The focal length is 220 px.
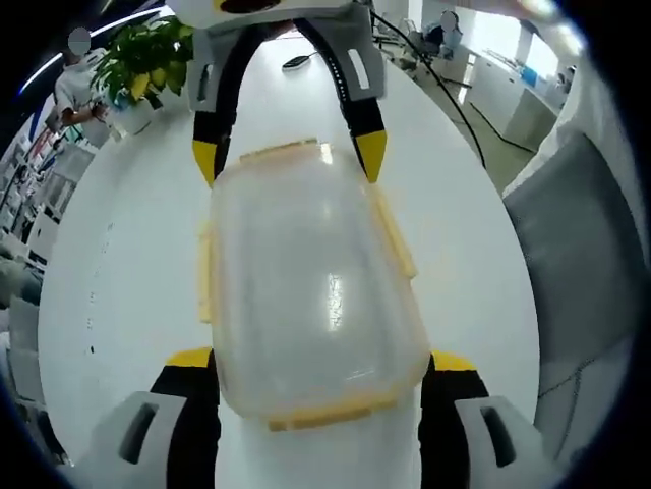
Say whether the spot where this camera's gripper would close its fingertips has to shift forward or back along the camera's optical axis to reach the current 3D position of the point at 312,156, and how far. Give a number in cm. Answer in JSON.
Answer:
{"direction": "forward", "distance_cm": 5.0}

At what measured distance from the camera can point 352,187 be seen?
0.558 ft

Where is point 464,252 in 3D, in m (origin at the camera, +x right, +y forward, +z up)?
(0.142, 0.180, 0.000)

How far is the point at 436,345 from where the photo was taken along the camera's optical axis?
0.148 metres

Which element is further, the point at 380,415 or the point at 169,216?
the point at 169,216

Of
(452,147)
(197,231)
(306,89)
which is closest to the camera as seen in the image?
(197,231)

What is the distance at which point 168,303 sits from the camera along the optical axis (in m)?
0.177

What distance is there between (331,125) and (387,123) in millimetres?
84

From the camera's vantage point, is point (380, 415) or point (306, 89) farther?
point (306, 89)

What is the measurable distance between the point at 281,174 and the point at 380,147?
8.8cm

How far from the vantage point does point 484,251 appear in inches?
7.01

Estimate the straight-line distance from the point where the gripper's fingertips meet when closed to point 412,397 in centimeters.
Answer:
10.0

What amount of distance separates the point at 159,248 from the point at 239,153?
163 millimetres

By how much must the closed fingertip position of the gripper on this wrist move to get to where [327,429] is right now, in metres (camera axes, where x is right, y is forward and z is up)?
(0.007, 0.004, -0.090)

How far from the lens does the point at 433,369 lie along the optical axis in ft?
0.256

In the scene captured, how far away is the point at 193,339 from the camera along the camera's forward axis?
161mm

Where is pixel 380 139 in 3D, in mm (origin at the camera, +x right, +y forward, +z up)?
(38, 119, 72)

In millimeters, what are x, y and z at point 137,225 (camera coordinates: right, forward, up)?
(-267, 225, 39)

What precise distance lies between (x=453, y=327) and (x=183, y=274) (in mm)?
262

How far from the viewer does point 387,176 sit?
22.2cm

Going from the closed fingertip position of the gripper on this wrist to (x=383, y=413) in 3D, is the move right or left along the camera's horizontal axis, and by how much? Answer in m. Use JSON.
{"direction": "right", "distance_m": 0.052}

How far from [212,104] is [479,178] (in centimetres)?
30.6

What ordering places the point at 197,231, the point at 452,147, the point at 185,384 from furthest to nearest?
the point at 452,147 → the point at 197,231 → the point at 185,384

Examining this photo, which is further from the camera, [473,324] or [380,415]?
[473,324]

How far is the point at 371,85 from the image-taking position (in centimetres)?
9.3

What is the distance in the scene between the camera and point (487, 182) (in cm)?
21.6

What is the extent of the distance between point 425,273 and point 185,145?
410mm
